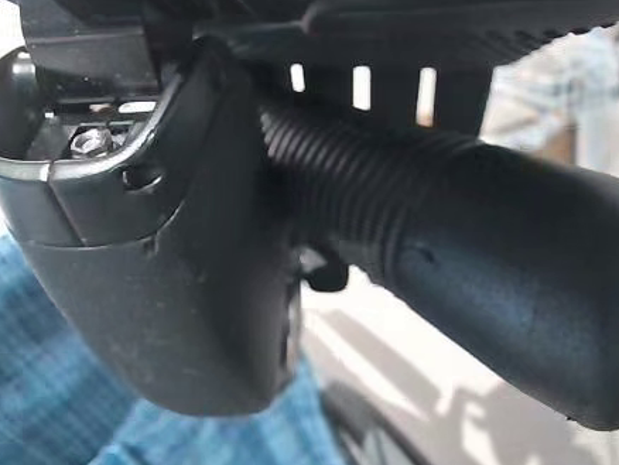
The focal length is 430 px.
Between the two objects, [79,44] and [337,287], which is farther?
[337,287]

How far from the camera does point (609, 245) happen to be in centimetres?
5.9

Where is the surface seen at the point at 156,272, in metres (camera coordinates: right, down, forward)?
(-0.025, 0.006, 0.073)

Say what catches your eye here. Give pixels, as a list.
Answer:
- ribbed black grip (525, 252)

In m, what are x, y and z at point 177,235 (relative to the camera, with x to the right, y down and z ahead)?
(-0.021, 0.000, 0.069)

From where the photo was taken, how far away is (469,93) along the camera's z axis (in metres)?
0.082

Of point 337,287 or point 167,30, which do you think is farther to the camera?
point 337,287

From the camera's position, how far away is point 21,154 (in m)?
0.065

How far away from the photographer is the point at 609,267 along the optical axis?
0.193 feet

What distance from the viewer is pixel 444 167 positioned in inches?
2.86

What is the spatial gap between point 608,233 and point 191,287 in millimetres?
66

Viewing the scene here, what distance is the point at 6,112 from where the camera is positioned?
6.5 cm

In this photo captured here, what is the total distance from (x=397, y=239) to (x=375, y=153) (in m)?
0.018

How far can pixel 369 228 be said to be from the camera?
0.245ft

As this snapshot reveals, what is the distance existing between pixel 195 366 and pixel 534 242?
0.215 feet

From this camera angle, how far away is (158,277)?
0.240 ft

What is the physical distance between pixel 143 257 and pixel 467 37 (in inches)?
2.42
